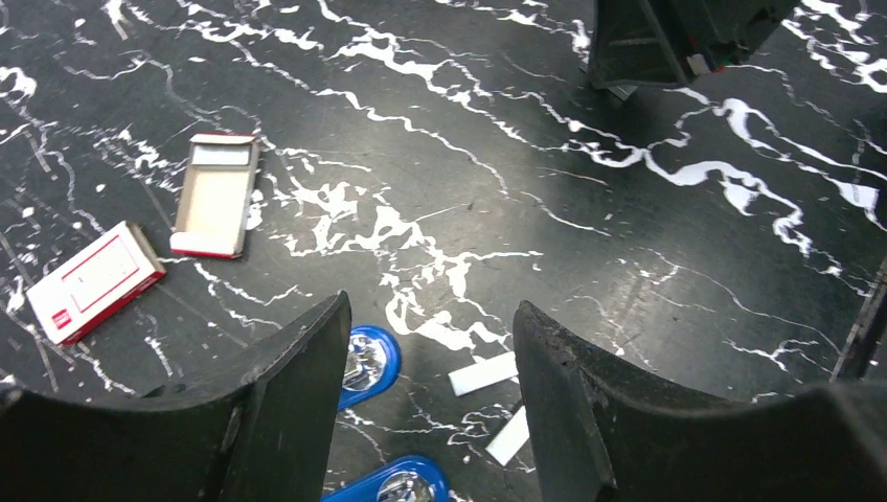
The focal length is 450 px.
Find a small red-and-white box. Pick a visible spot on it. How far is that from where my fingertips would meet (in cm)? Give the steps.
Where the fingertips would meet: pixel (428, 309), depth ≈ 14.9 cm
Small red-and-white box: pixel (109, 272), depth ≈ 25.7 cm
Ahead = object depth − fingertip depth = 25.7 − 14.9 = 10.8 cm
Right of the fingertips ≈ -18.5 cm
Down from the fingertips ≈ -0.8 cm
Straight-line distance = √(ahead² + right² + down²) = √(10.8² + (-18.5)² + (-0.8)²) = 21.4 cm
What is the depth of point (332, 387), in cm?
12.8
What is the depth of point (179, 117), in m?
0.287
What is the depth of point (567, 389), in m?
0.088
